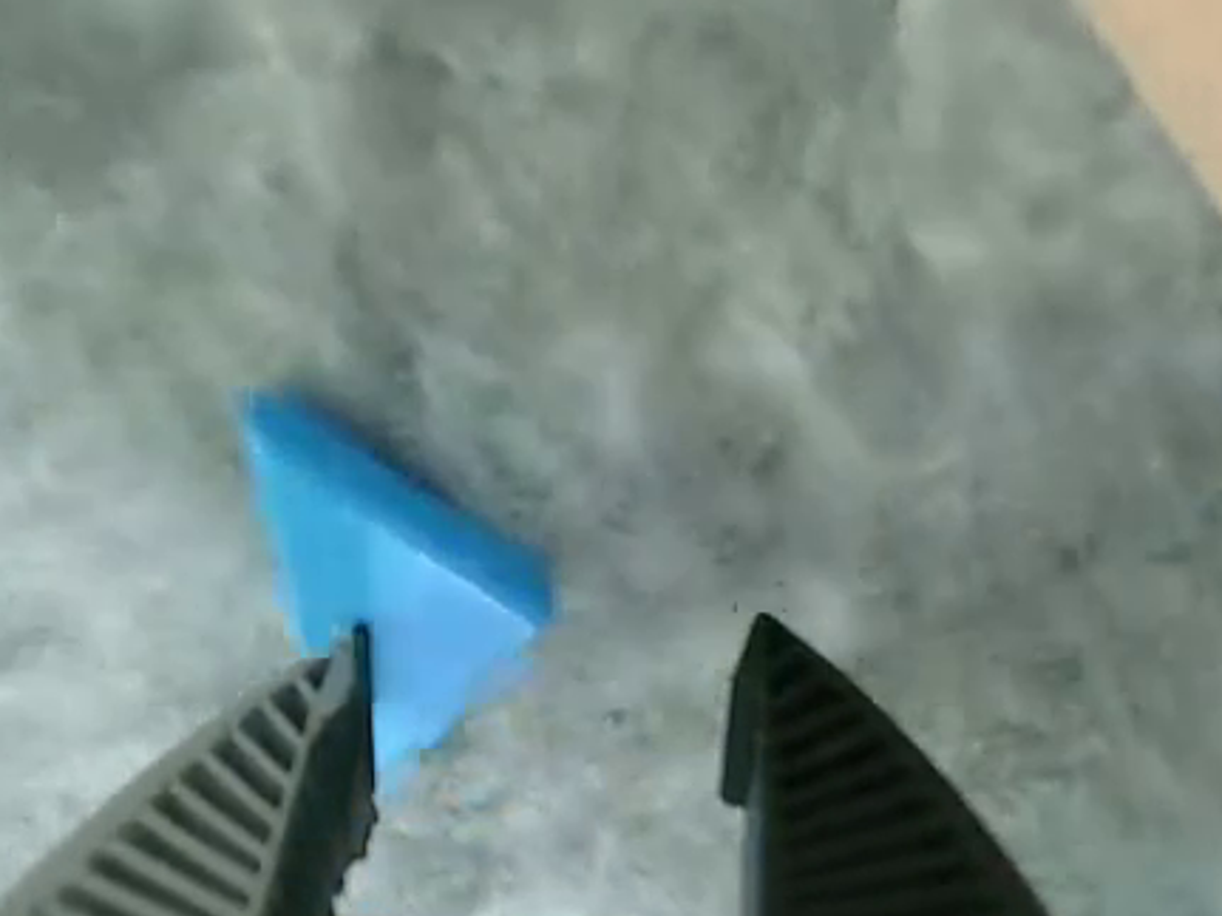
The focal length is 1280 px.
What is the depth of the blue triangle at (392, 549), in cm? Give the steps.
Real span ~ 3.3 cm
Opposite edges: (304, 392), (478, 701)
Span in the image = sqrt((478 - 304)**2 + (701 - 392)**2) = 355 px
Depth = focal length * real span / span in the image = 1280 * 3.3 / 355 = 11.9 cm
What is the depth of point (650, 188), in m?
0.105
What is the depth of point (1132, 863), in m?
0.144
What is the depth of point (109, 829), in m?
0.096
